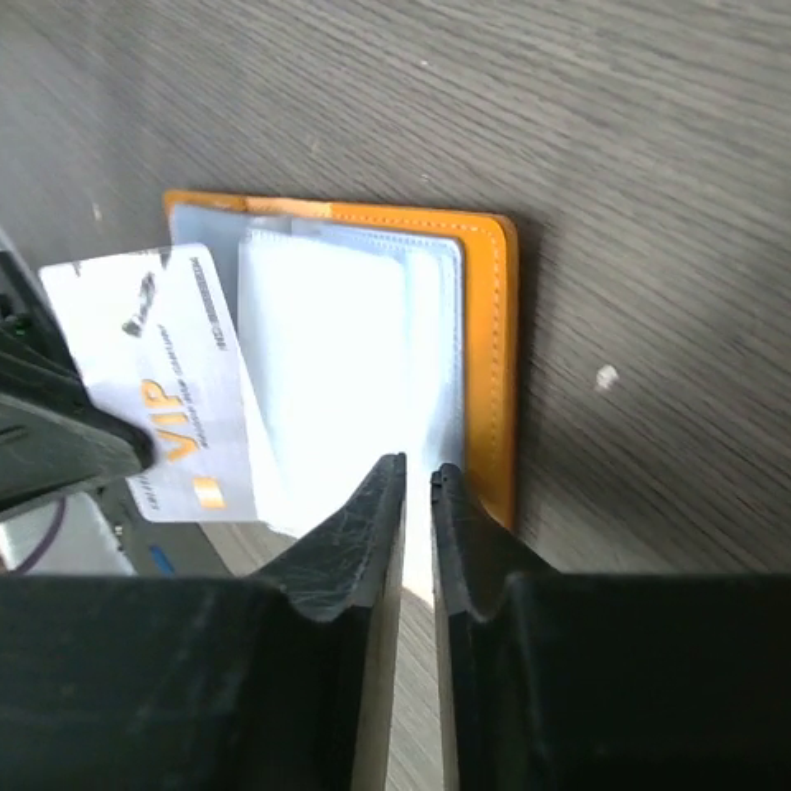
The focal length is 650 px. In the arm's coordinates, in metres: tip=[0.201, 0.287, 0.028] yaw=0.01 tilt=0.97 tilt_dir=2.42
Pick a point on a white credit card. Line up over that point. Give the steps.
White credit card: at (145, 320)
Where the gripper would land: (436, 465)
Gap right in the image: about -0.078 m
Gap up in the image: about 0.029 m
Image right, in the arm's axes = (cos(yaw), sin(yaw)) = (cos(0.01), sin(0.01)) = (1.000, 0.010)
Image up, in the arm's axes = (-sin(yaw), cos(yaw)) = (-0.010, 1.000)
Move = gap right * image right + gap up * image up = -0.078 * (1.000, 0.010) + 0.029 * (-0.010, 1.000) = (-0.078, 0.028) m
Goal = tip + move = (0.201, 0.287) + (-0.078, 0.028) = (0.123, 0.315) m
Length of the move = sqrt((-0.078)^2 + 0.028^2) = 0.083 m
Lined up before the move (within 0.02 m)? 0.083 >= 0.02, so no
